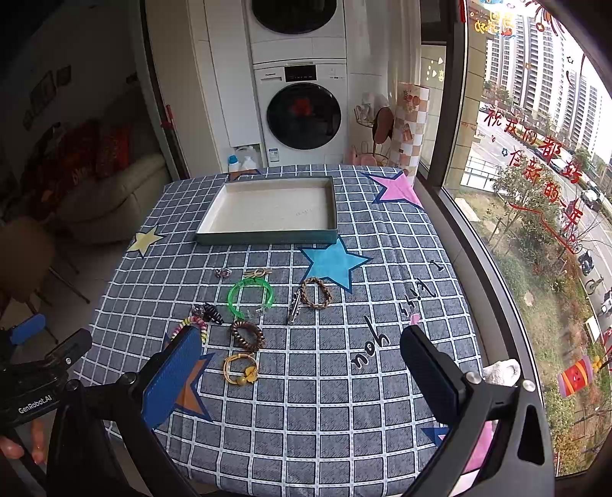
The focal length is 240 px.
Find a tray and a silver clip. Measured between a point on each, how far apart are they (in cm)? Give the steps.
Tray: pixel (271, 209), depth ≈ 54.1 cm
Silver clip: pixel (294, 309), depth ≈ 35.9 cm
Difference in the image plane ≈ 20.4 cm
Depth difference = 54.1 - 35.9 = 18.2 cm
Total distance = √(difference in the image plane² + depth difference²) = √(20.4² + 18.2²) = 27.3 cm
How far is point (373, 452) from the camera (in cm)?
21.6
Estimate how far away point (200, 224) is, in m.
0.479
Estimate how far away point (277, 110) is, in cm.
132.8
